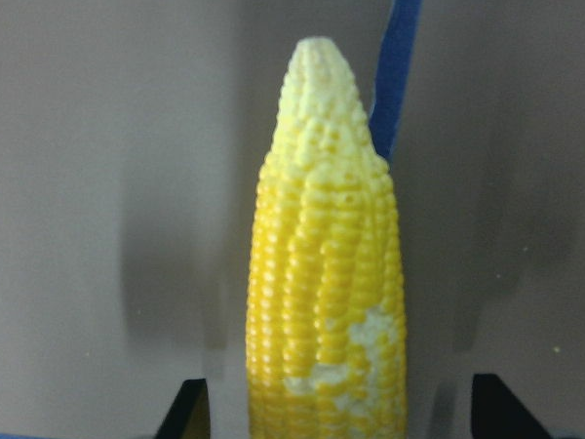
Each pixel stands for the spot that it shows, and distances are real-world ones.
The direct distance between the spot at pixel x=548, y=228 and the spot at pixel x=455, y=303 works out to 4.1 cm.
Measured from the camera, the closer of the spot at pixel x=292, y=246 and the spot at pixel x=537, y=337 is the spot at pixel x=292, y=246.
The range from the camera to the spot at pixel x=151, y=323 is 16.3 cm.
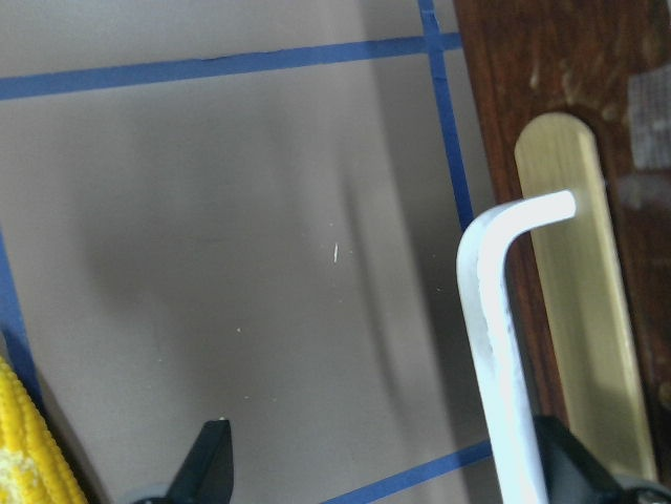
The direct distance between the spot at pixel x=211, y=258 and the spot at pixel x=12, y=308 works out to 9.1 cm.
Measured from the camera, the closer of the spot at pixel x=475, y=227 and the spot at pixel x=80, y=48 is the spot at pixel x=475, y=227.
The range from the camera to the spot at pixel x=368, y=278 is 27.3 cm.
